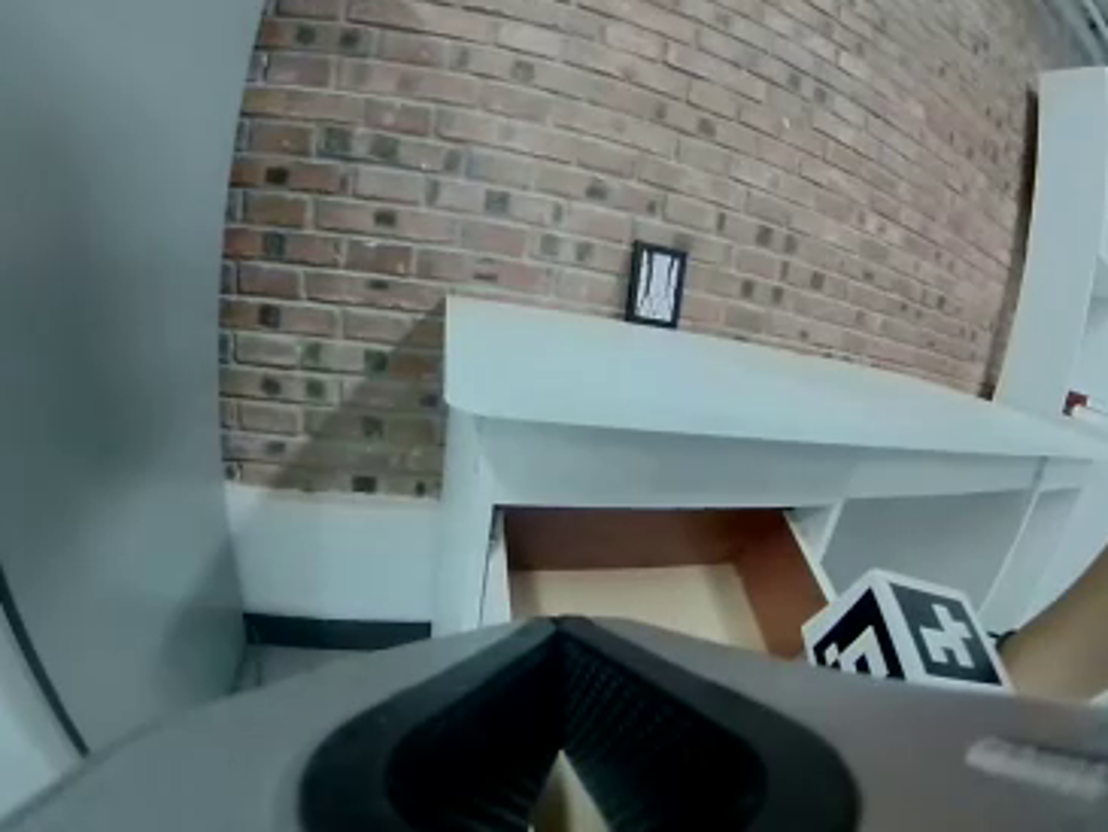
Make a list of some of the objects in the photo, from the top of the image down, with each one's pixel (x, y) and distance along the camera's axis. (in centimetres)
- small black framed sign: [657, 274]; 83.2 cm
- black and white marker cube: [887, 624]; 14.6 cm

